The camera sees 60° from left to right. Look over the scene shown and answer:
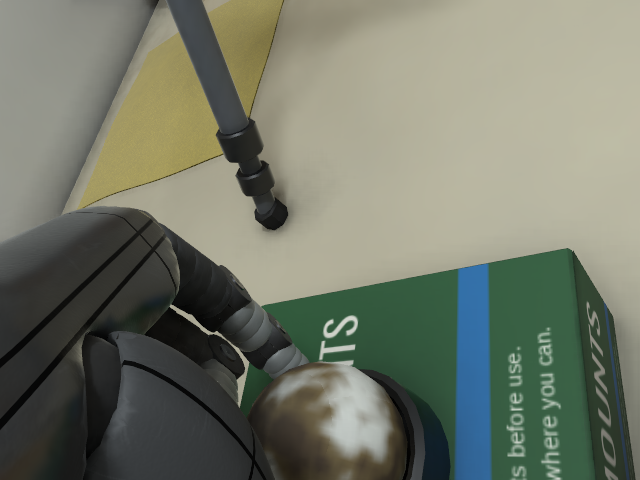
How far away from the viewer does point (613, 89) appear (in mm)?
239

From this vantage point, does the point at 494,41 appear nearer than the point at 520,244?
No

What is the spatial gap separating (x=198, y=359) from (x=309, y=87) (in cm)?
28.7

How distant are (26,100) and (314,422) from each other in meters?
0.54

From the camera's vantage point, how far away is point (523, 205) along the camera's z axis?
237 mm

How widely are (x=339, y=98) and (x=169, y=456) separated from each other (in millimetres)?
313

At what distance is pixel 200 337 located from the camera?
13.9 cm

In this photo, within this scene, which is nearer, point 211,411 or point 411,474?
point 211,411

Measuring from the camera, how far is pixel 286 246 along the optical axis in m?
0.32

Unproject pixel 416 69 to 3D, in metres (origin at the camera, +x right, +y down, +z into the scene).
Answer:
(0.056, -0.100, 0.327)

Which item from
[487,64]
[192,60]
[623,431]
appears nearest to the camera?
[623,431]

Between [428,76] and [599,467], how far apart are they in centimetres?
23.6

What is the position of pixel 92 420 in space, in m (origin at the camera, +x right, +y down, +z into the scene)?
(-0.028, 0.023, 0.070)

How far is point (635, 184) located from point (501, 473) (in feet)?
0.43

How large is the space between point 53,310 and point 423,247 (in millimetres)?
204

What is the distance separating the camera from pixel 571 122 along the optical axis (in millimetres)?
243

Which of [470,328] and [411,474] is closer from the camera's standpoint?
[411,474]

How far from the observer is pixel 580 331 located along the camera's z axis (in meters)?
0.15

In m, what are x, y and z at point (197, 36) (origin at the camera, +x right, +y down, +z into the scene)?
(-0.057, -0.095, 0.261)

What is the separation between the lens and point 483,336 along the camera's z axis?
0.16 m

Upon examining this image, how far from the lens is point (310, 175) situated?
0.34 m

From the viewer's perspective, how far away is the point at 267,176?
12.16 inches

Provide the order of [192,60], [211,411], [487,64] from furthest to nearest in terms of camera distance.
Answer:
1. [487,64]
2. [192,60]
3. [211,411]
